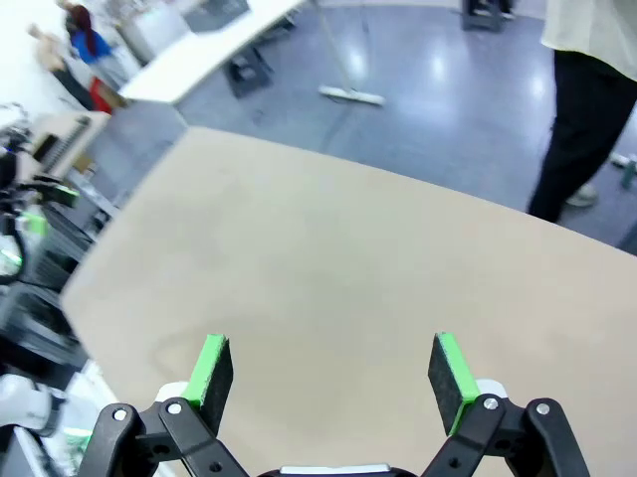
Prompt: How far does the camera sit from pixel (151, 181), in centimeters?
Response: About 84.1 cm.

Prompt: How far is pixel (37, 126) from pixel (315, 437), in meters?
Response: roughly 2.990 m

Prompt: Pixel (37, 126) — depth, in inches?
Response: About 81.5 in from the camera.

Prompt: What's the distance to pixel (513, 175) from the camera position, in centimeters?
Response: Looks like 149.9 cm.

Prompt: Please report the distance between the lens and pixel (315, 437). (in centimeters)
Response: The camera is 40.6 cm from pixel (315, 437).

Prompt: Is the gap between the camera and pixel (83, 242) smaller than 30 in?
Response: No

